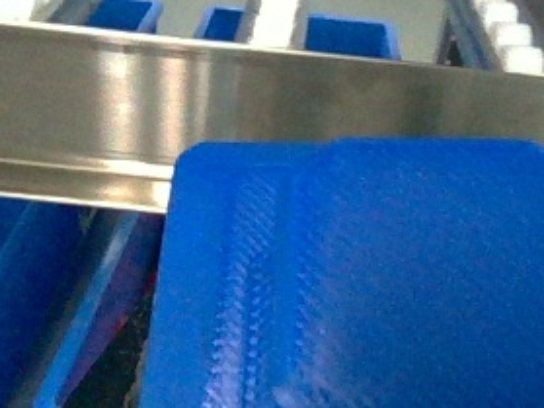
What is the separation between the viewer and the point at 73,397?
0.08 metres

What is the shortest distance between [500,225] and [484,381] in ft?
0.04

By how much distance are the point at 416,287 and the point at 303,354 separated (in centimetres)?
1.1

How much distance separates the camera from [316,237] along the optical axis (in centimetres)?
6.9

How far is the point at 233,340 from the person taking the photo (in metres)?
0.07

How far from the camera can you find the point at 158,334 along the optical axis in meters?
0.07

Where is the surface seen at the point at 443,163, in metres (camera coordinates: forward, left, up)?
(0.072, -0.016, 0.004)

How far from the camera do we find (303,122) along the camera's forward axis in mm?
373

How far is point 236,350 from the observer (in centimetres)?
6.7

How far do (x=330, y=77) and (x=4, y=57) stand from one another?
0.492 ft

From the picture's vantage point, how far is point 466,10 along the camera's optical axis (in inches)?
21.51

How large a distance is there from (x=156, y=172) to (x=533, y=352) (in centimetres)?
34.3

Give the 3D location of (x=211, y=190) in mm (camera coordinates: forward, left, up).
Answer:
(72, 5, 1)

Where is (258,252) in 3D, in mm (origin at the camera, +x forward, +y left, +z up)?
(69, 1, -4)

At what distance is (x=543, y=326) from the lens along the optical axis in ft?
0.22

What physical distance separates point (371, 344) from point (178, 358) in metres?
0.02

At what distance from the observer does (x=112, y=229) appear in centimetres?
108.8
